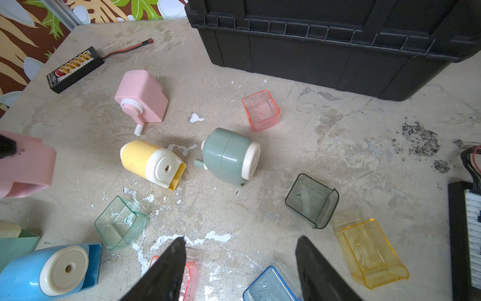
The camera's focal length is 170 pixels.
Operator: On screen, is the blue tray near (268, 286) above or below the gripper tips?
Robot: below
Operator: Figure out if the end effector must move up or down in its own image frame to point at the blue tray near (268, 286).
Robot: down
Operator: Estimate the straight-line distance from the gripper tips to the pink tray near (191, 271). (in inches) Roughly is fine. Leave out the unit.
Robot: 8
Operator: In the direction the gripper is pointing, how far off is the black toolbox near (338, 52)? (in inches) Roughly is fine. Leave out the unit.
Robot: 9
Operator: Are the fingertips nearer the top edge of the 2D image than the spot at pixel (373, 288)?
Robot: yes
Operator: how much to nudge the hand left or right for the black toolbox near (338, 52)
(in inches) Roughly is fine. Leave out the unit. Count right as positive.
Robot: +6
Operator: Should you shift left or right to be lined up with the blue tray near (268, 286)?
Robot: right
